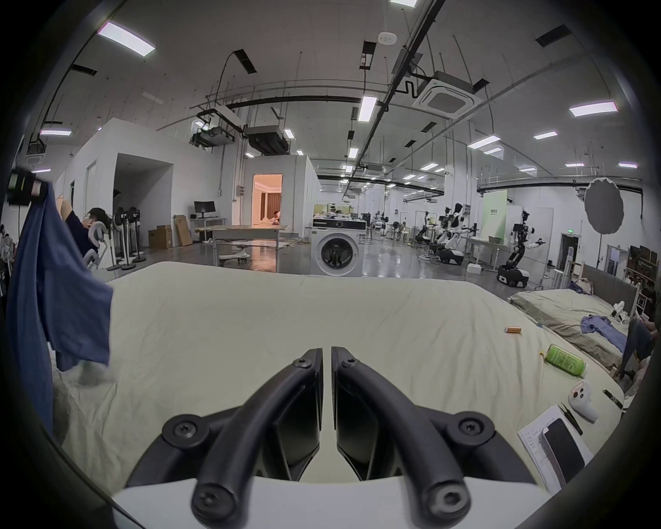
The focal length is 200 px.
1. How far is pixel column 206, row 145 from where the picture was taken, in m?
4.922 meters
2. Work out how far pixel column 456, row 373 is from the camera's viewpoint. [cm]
33.1 centimeters
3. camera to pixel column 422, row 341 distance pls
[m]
0.458 meters
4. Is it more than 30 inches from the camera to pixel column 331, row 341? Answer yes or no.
No
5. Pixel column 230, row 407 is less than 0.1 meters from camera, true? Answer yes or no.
No
